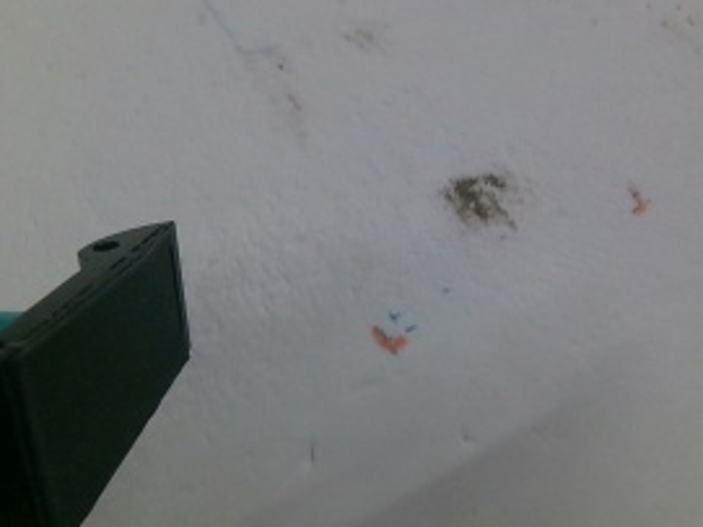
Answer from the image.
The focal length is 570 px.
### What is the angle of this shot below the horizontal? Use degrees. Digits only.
60

